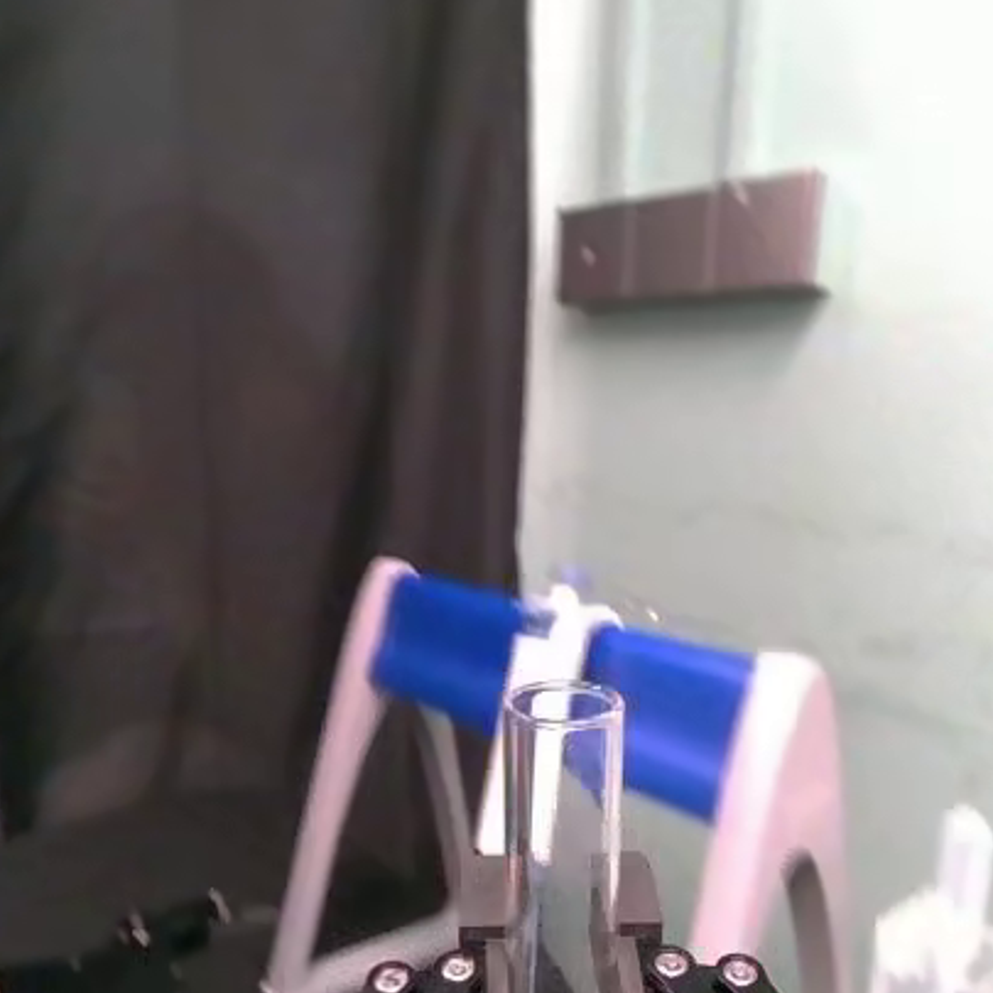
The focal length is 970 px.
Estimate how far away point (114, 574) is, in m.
0.83
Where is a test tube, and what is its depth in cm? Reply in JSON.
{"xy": [540, 776], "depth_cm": 13.5}
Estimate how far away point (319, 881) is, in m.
0.59
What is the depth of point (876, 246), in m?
0.73
